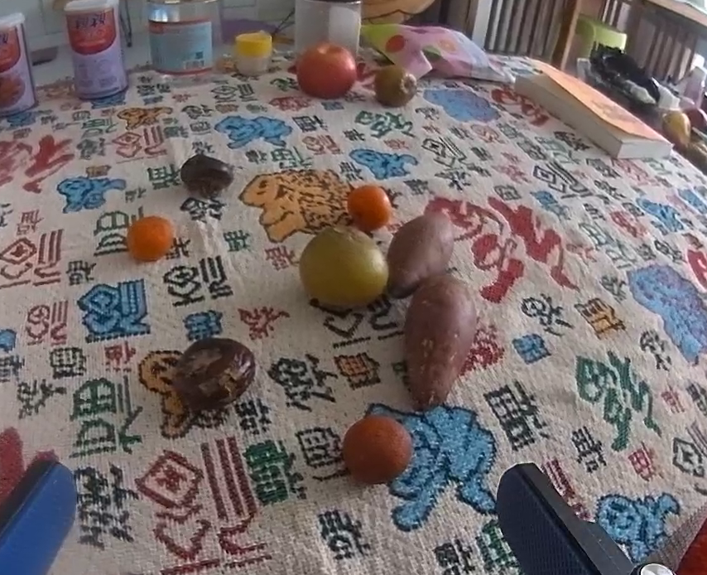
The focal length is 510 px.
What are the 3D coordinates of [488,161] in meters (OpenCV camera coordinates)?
(0.138, -0.126, 0.495)

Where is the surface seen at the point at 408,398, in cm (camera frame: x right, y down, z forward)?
(3.1, 6.0, 27.5)

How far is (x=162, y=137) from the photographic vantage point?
1.503ft

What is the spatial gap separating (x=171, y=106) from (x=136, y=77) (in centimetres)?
12.2

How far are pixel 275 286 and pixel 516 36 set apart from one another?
2338 mm

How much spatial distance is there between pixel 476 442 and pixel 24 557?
8.97 inches

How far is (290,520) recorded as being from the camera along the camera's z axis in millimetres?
214

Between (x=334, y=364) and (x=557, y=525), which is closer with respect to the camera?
(x=557, y=525)

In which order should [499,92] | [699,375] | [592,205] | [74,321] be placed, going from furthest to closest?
[499,92], [592,205], [699,375], [74,321]

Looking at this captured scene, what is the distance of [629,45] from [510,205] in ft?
10.958

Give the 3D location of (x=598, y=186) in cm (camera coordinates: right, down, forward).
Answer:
(26.7, -11.1, 50.0)

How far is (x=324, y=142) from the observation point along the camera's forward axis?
0.479m

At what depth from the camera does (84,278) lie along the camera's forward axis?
1.014 ft

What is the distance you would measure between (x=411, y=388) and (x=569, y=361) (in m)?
0.120

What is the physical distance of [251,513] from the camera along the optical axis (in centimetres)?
21.4

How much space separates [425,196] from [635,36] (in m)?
3.392

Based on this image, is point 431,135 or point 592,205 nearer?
point 592,205

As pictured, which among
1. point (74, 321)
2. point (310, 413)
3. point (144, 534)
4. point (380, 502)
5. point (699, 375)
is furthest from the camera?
point (699, 375)

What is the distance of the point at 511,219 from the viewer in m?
0.422

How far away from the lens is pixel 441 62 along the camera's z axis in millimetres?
636

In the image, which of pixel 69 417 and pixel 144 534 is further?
pixel 69 417

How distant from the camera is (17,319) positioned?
27.4cm

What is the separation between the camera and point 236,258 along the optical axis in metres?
0.341
